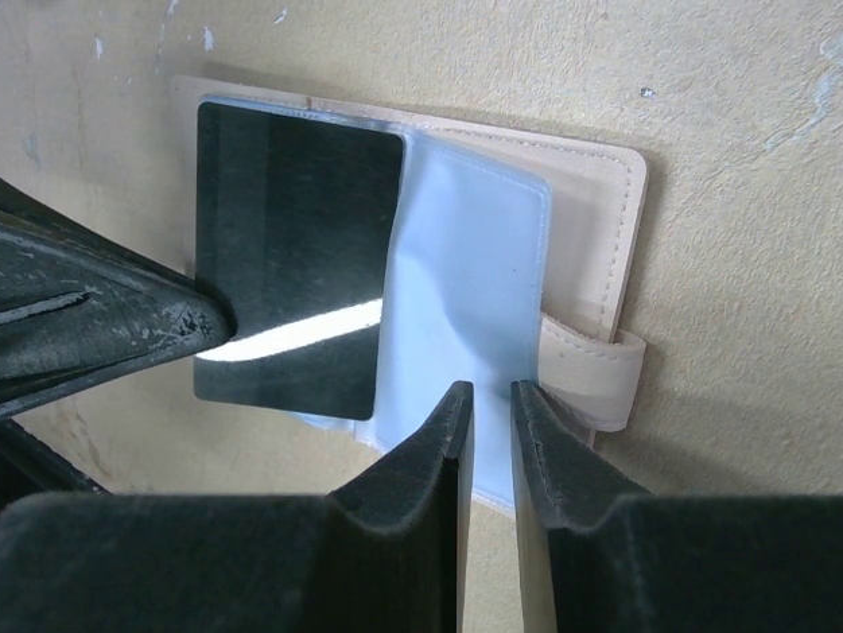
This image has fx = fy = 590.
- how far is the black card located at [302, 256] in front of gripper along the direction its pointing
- 0.046 meters
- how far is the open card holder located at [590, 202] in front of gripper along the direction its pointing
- 0.026 meters
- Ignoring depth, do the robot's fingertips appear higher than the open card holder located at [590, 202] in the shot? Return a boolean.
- false
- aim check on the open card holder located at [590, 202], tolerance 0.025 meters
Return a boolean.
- false
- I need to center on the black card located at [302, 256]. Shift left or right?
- left
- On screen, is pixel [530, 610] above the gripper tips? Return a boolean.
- false
